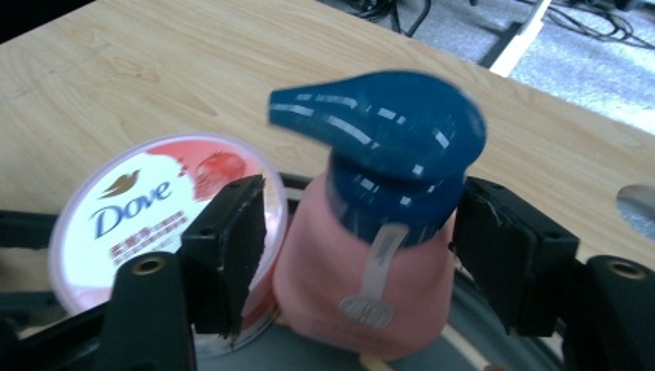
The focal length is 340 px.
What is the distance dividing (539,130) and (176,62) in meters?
0.327

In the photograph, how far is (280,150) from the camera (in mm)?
257

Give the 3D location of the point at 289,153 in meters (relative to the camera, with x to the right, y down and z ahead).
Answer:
(-0.028, -0.024, 0.256)

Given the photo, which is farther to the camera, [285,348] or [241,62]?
[241,62]

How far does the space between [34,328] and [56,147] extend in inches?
5.67

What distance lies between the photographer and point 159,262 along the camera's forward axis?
6.7 centimetres

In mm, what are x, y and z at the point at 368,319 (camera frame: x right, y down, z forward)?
(11, 36, 91)

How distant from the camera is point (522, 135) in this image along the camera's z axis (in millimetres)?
274

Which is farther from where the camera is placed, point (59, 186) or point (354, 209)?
point (59, 186)

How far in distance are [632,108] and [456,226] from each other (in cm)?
153.7

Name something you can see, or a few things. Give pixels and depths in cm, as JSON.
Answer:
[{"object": "pink pump bottle", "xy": [348, 279], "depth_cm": 8.7}, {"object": "round Dove tub", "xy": [132, 209], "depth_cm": 14.4}]

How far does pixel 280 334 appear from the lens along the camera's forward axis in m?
0.184

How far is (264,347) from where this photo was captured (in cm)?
18.0

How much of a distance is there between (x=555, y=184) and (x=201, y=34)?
0.345 meters

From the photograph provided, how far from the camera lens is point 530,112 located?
0.951ft

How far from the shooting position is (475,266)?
0.089 m

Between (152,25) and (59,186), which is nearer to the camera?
(59,186)

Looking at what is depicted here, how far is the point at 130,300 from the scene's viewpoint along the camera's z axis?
0.057 m
